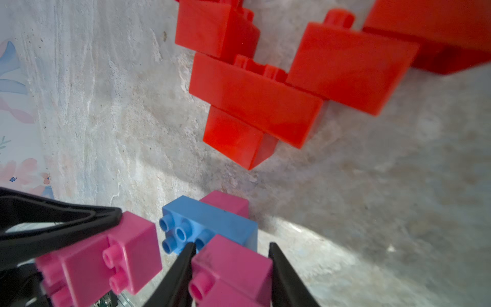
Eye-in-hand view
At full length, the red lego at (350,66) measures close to 3 cm.
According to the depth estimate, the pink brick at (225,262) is 8 cm from the camera.
